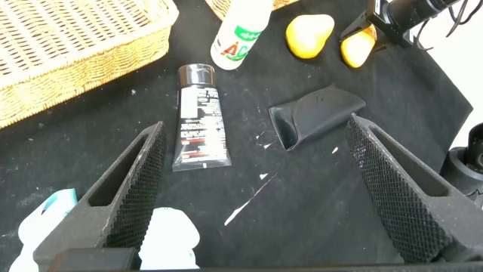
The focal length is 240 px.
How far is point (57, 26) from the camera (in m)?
0.298
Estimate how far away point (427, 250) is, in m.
0.074
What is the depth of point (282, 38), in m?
0.444
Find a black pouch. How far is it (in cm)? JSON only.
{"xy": [307, 116], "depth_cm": 37.0}
